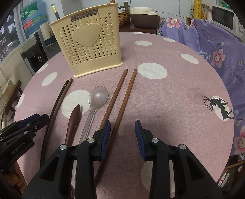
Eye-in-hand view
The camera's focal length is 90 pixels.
please estimate depth for the dark wooden spoon at pixel column 73, row 120
0.132 metres
How far do you reckon the brown chopstick at pixel column 56, row 107 is from the cream perforated utensil holder at pixel column 88, row 42?
0.147 metres
Okay, the spot at column 101, row 132 versus the cream perforated utensil holder at pixel column 88, row 42: which one's closer to the camera?
The spot at column 101, row 132
Check whether the distance from the camera to the grey plastic spoon at pixel column 96, row 99 exceeds 0.2 metres.
No
